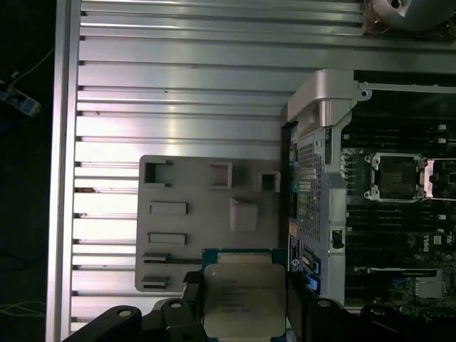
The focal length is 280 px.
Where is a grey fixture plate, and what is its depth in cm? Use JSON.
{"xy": [186, 184], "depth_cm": 43.2}
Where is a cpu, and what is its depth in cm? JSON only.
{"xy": [245, 299], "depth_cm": 14.1}
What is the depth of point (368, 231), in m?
0.427
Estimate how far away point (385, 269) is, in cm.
36.0
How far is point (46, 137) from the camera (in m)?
1.223
